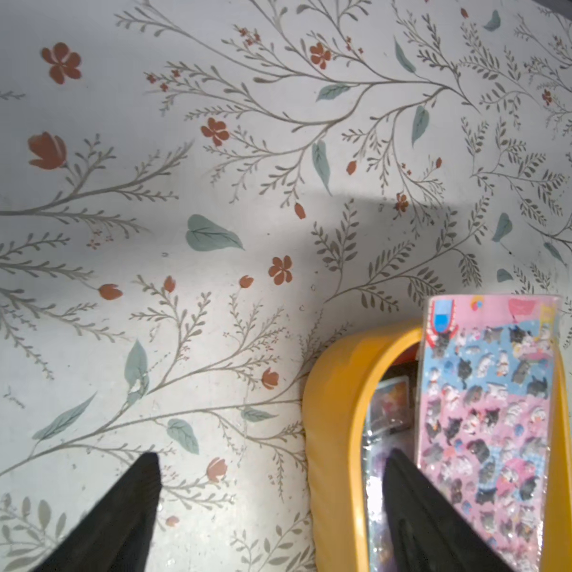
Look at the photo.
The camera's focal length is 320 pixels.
forward gap from fingertips along the tool axis to the pink cat sticker sheet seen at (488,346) (centimeters) ... 6.2
the pink cat sticker sheet left-right offset relative to the gripper (centimeters; count left as positive) ... -10.4
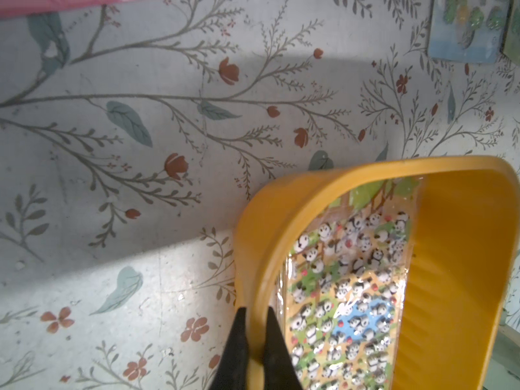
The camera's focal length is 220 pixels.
forward gap from fingertips along the tool axis to the glossy panda sheet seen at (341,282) (centimeters) ... 3.3
the glossy panda sheet left-right offset relative to the gripper (centimeters; positive means left) ... -5.3
